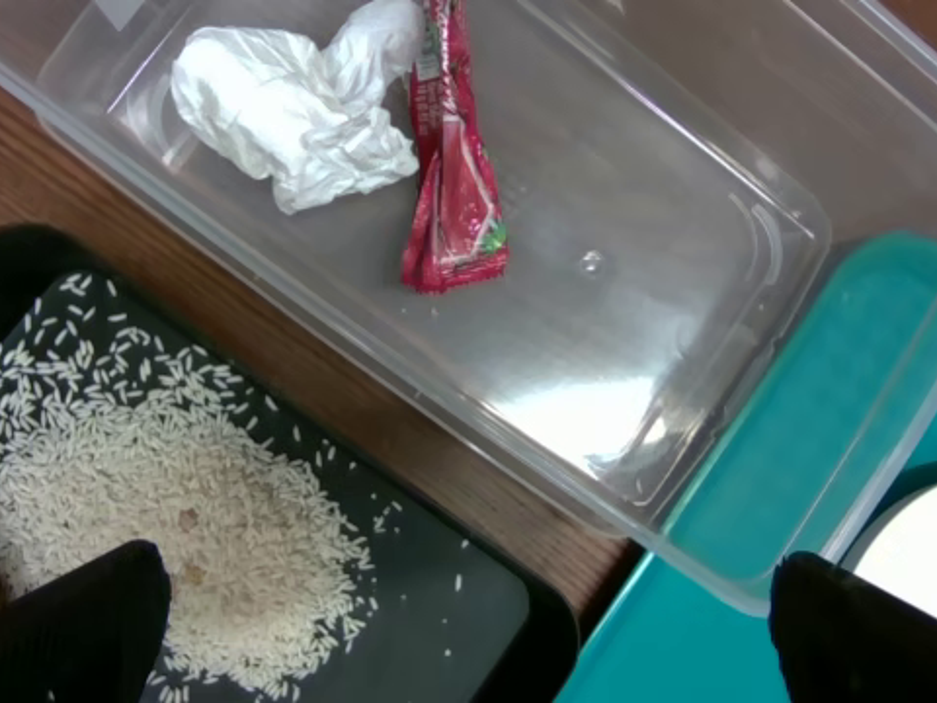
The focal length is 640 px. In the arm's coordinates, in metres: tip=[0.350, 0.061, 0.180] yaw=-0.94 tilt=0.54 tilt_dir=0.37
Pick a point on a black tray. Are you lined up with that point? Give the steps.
Black tray: at (502, 623)
Where the gripper would land: (405, 458)
Offset right in the picture ≈ 0.044 m
Offset up in the picture ≈ -0.073 m
Picture right, in the arm's axes = (cos(yaw), sin(yaw)) = (cos(-0.94), sin(-0.94)) = (0.590, -0.808)
Picture up, in the arm's axes = (-sin(yaw), cos(yaw)) = (0.808, 0.590)
Move = offset right × picture right + offset up × picture up = 0.044 × (0.590, -0.808) + (-0.073) × (0.808, 0.590) = (-0.033, -0.079) m
New position = tip + move = (0.350, 0.061) + (-0.033, -0.079) = (0.317, -0.018) m
Length of the move = √((-0.033)² + (-0.079)²) = 0.086 m
Lined up (within 0.02 m)? 0.086 ≥ 0.02, so no
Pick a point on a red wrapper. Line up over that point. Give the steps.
Red wrapper: at (455, 250)
Where the gripper would land: (405, 458)
Offset right in the picture ≈ 0.016 m
Offset up in the picture ≈ 0.084 m
Picture right, in the arm's axes = (cos(yaw), sin(yaw)) = (cos(-0.94), sin(-0.94)) = (0.590, -0.808)
Picture up, in the arm's axes = (-sin(yaw), cos(yaw)) = (0.808, 0.590)
Move = offset right × picture right + offset up × picture up = 0.016 × (0.590, -0.808) + 0.084 × (0.808, 0.590) = (0.077, 0.037) m
New position = tip + move = (0.350, 0.061) + (0.077, 0.037) = (0.427, 0.098) m
Length of the move = √(0.077² + 0.037²) = 0.085 m
Lined up to begin with (within 0.02 m)? 0.085 ≥ 0.02, so no
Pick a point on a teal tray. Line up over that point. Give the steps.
Teal tray: at (676, 647)
Where the gripper would land: (405, 458)
Offset right in the picture ≈ 0.124 m
Offset up in the picture ≈ -0.086 m
Picture right, in the arm's axes = (cos(yaw), sin(yaw)) = (cos(-0.94), sin(-0.94)) = (0.590, -0.808)
Picture up, in the arm's axes = (-sin(yaw), cos(yaw)) = (0.808, 0.590)
Move = offset right × picture right + offset up × picture up = 0.124 × (0.590, -0.808) + (-0.086) × (0.808, 0.590) = (0.004, -0.151) m
New position = tip + move = (0.350, 0.061) + (0.004, -0.151) = (0.354, -0.090) m
Length of the move = √(0.004² + (-0.151)²) = 0.151 m
Lined up to begin with (within 0.02 m)? 0.151 ≥ 0.02, so no
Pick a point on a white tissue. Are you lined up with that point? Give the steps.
White tissue: at (278, 98)
Where the gripper would land: (405, 458)
Offset right in the picture ≈ -0.050 m
Offset up in the picture ≈ 0.130 m
Picture right, in the arm's axes = (cos(yaw), sin(yaw)) = (cos(-0.94), sin(-0.94)) = (0.590, -0.808)
Picture up, in the arm's axes = (-sin(yaw), cos(yaw)) = (0.808, 0.590)
Move = offset right × picture right + offset up × picture up = -0.050 × (0.590, -0.808) + 0.130 × (0.808, 0.590) = (0.076, 0.117) m
New position = tip + move = (0.350, 0.061) + (0.076, 0.117) = (0.426, 0.178) m
Length of the move = √(0.076² + 0.117²) = 0.140 m
Lined up (within 0.02 m)? 0.140 ≥ 0.02, so no
